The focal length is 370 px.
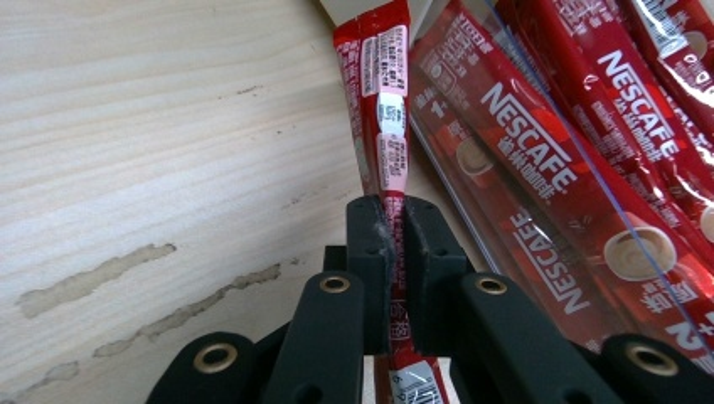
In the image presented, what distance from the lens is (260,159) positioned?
15.2 centimetres

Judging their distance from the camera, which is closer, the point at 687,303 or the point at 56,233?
the point at 687,303

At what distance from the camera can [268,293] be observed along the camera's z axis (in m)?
0.129

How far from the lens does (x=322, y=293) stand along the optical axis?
69 millimetres

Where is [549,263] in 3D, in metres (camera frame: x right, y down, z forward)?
(0.066, 0.021, 0.124)

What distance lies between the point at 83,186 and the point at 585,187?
164mm

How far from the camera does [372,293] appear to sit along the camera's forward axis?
0.260ft

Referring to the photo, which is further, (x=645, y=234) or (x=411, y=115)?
(x=411, y=115)

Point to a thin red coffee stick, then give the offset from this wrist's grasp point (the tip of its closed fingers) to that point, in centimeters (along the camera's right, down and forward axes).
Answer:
[384, 127], offset (-0.2, -2.9, -1.1)

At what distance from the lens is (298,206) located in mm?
147

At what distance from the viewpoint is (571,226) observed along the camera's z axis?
0.111 metres

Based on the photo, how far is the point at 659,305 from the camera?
9.8cm

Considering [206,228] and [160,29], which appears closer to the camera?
[206,228]

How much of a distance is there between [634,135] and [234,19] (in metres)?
0.178

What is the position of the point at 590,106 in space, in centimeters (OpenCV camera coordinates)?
(7.3, -3.0, 11.3)

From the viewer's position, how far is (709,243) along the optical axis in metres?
0.106

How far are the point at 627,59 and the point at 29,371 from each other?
0.207 meters

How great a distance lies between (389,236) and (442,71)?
0.069 metres
